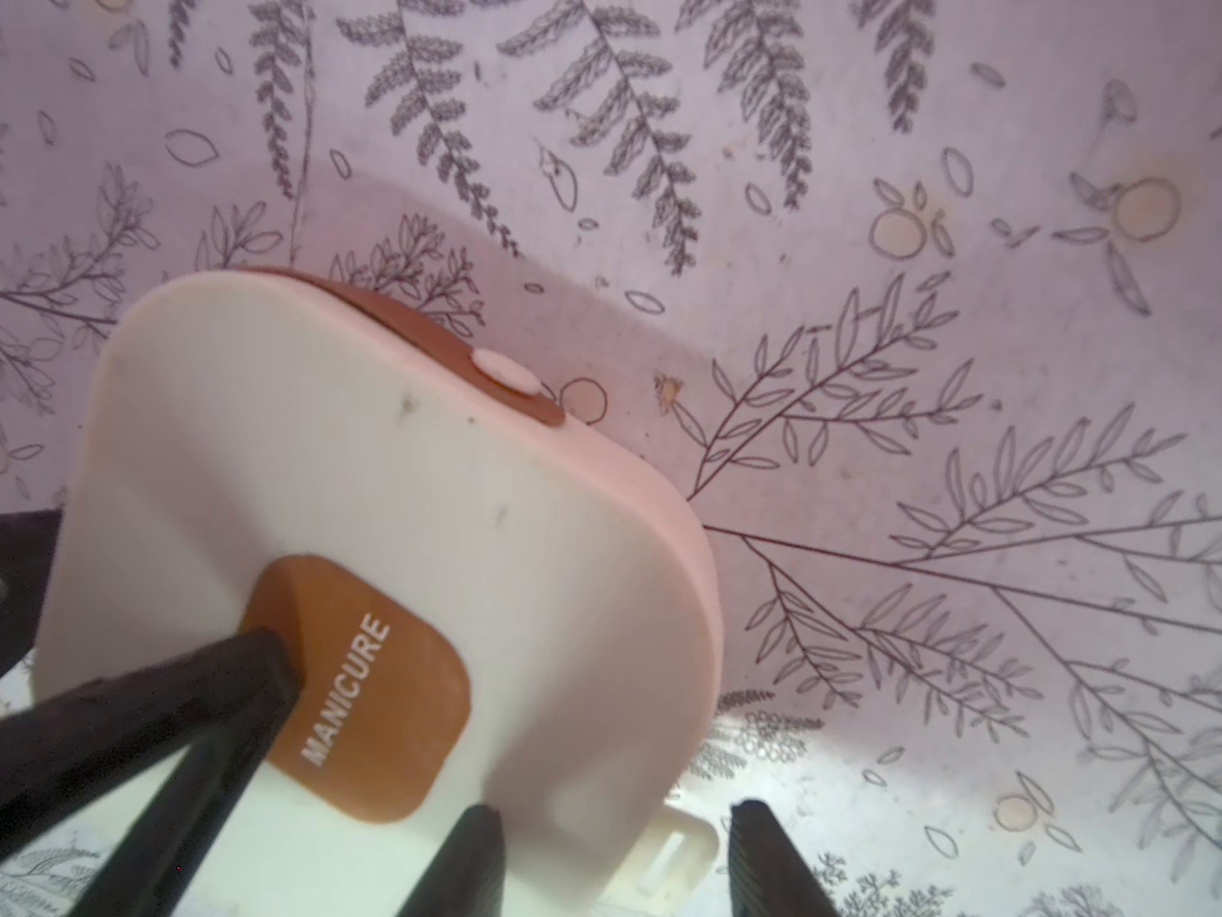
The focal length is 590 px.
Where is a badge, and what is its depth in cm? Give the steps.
Pixel: (369, 711)
Endpoints: (241, 622), (446, 759)
Span in pixels = √((446 − 241)² + (759 − 622)²) = 247 px
Real span ≈ 4.0 cm
Depth = focal length × real span ÷ span in pixels = 590 × 4.0 ÷ 247 = 9.6 cm
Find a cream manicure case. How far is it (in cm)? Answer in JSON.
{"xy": [376, 504], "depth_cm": 8.8}
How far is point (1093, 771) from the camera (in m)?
0.106
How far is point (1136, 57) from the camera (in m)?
0.082
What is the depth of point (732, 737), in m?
0.116
